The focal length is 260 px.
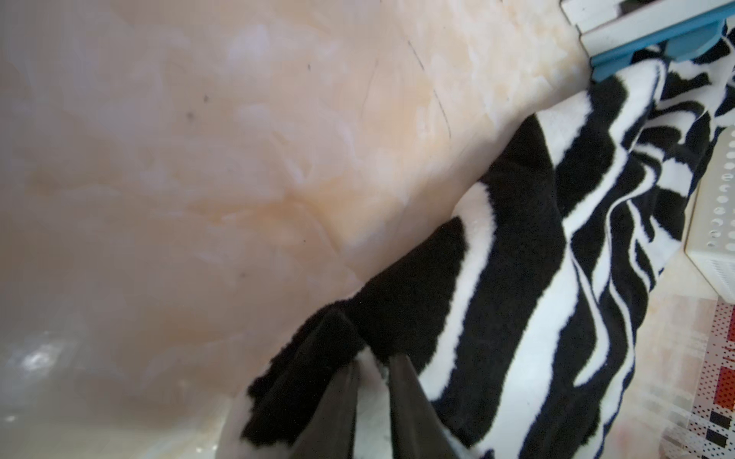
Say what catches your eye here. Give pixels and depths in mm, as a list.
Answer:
- pillowcase [517, 278]: 133 mm

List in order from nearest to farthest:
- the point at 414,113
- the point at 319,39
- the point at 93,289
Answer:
the point at 93,289 → the point at 319,39 → the point at 414,113

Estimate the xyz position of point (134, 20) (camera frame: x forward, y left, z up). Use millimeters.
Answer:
(76, 70, 57)

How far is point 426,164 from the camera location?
13.1 centimetres

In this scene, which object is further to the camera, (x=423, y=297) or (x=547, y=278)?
(x=547, y=278)

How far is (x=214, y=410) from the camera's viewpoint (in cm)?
9.4

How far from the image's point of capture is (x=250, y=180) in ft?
0.308

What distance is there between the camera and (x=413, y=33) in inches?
4.77

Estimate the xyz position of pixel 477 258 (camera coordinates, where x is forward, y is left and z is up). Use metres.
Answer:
(0.123, -0.051, -0.014)

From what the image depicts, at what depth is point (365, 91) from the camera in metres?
0.112

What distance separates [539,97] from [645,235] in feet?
0.601

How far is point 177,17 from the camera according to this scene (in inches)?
3.17

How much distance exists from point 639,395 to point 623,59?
36.4cm

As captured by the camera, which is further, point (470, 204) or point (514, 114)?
point (514, 114)

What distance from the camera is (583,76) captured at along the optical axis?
0.637 feet

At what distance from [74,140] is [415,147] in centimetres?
12.0

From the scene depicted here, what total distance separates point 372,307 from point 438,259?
37 mm

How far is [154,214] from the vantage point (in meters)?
0.082
